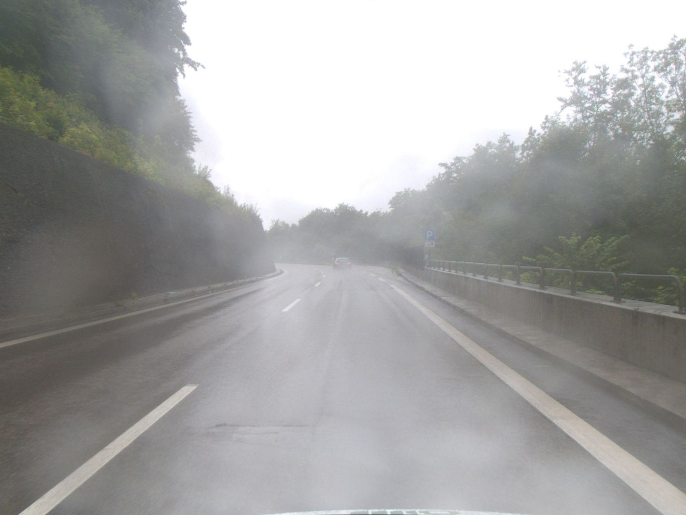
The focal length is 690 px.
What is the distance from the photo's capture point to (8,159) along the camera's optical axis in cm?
1760

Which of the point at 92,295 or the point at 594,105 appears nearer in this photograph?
the point at 92,295

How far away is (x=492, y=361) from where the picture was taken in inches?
403

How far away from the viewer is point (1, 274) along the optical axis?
1545 cm

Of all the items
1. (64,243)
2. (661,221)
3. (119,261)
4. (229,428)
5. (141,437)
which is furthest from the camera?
(661,221)

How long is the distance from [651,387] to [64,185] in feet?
58.8

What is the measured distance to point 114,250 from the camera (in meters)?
23.4

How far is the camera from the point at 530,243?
110ft

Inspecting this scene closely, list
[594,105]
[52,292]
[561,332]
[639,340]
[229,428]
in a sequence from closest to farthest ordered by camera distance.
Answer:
[229,428] < [639,340] < [561,332] < [52,292] < [594,105]

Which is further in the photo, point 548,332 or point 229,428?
point 548,332

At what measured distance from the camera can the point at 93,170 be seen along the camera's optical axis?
23802mm

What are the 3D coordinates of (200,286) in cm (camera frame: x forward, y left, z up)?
(3388, 688, -136)

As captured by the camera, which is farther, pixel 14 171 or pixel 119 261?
pixel 119 261

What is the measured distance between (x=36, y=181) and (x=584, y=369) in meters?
15.7

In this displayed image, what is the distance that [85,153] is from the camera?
2606 cm

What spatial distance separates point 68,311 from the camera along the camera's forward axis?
16.5m

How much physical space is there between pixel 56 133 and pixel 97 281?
39.4ft

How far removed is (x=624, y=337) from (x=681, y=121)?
42.3 meters

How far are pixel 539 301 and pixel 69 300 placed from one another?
1222 centimetres

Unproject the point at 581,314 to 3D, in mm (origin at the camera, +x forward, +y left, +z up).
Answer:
(10943, -3806, -866)

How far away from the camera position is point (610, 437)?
584cm

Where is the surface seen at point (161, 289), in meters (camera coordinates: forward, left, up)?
(27.13, 7.01, -1.17)

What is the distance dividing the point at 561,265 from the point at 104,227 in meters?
15.4
